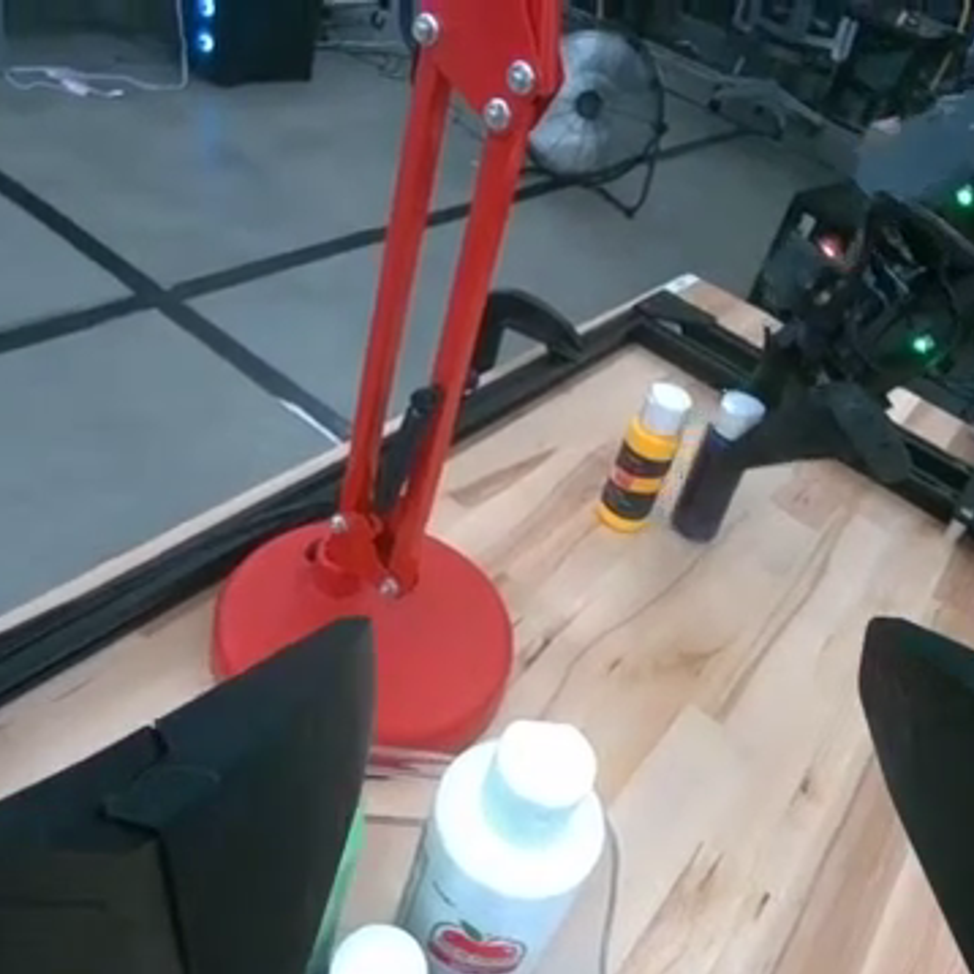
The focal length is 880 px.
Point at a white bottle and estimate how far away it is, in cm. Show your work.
Pixel: (512, 842)
Opposite edges: (428, 828), (586, 878)
Apparent size = √((586 - 428)² + (878 - 828)²) = 166 px
Physical size ≈ 4.6 cm
Depth = focal length × physical size / apparent size = 880 × 4.6 / 166 = 24.4 cm
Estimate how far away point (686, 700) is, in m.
0.486
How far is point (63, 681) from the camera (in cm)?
39.6
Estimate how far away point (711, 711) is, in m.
0.485
